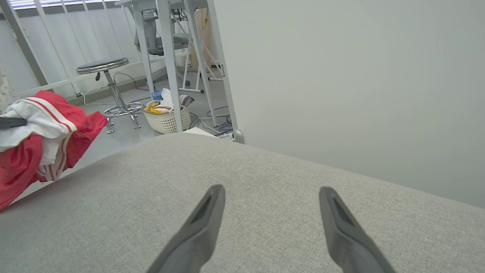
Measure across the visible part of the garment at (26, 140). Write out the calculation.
True size ≈ 12.2 cm
Edge pixels: (8, 107), (49, 180)
Size in the image = √((49 − 8)² + (180 − 107)²) = 84 px
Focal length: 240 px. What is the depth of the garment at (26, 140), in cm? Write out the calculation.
Distance from the camera = focal length × true size ÷ size in the image = 240 × 12.2 ÷ 84 = 34.9 cm
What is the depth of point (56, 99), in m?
0.367
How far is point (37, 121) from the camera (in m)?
0.331
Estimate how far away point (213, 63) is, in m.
2.797
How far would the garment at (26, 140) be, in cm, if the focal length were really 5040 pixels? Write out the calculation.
Distance from the camera = focal length × true size ÷ size in the image = 5040 × 12.2 ÷ 84 = 732.0 cm
